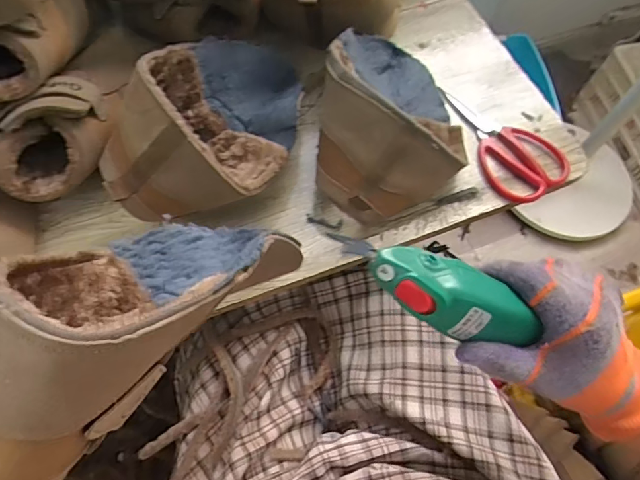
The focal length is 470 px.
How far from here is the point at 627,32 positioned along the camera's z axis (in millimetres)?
1383

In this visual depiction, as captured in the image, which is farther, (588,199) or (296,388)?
(588,199)

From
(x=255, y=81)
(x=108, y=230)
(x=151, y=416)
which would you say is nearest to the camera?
(x=108, y=230)

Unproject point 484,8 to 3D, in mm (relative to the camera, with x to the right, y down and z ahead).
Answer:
(454, -638, 1290)

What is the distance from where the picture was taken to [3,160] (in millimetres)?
449

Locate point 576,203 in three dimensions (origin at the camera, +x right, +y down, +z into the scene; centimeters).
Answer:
(68.8, -9.7, 125.6)

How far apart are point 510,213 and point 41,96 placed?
102.5 cm

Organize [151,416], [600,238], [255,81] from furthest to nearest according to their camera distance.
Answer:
[600,238], [151,416], [255,81]

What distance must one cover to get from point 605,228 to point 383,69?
89.4 cm

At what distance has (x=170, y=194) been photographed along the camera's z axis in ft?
1.499

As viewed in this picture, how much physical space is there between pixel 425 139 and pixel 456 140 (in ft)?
0.346

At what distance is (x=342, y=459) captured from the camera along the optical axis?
0.446m

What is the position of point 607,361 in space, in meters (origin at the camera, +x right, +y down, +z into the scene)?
(0.176, 0.074, 0.287)

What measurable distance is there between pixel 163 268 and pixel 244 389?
0.581 feet

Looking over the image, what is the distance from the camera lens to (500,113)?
62.2 centimetres

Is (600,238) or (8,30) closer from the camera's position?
(8,30)

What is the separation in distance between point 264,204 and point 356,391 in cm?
22.9

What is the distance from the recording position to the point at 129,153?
0.444 metres

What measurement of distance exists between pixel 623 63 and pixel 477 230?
0.589 meters

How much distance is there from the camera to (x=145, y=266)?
377 millimetres

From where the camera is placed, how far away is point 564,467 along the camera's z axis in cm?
77.7

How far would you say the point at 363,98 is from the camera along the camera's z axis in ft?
1.482

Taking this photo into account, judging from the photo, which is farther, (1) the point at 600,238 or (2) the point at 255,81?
(1) the point at 600,238
